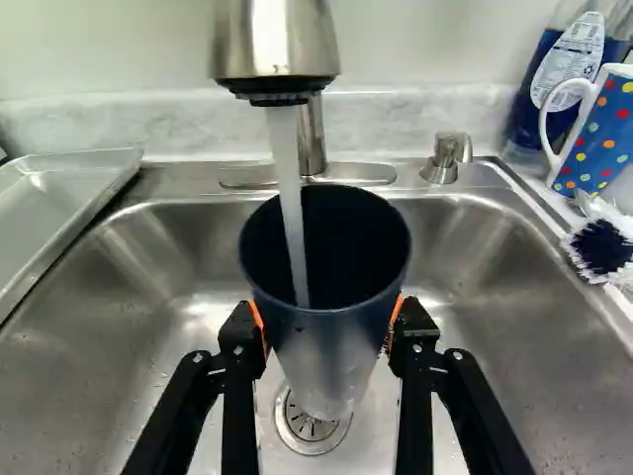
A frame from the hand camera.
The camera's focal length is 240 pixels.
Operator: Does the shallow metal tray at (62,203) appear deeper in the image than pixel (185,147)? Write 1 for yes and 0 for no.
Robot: 0
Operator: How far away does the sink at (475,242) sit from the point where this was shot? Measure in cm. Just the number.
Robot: 30.5
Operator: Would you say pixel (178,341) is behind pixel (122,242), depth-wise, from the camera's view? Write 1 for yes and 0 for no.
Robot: 1
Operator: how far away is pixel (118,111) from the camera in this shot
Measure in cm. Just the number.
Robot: 33.0
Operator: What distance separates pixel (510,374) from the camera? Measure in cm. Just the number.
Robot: 26.8
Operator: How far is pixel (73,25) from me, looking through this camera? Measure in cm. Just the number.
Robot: 27.5
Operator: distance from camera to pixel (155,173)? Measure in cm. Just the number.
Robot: 33.9
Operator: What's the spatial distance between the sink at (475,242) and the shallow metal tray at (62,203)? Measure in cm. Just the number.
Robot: 54.2
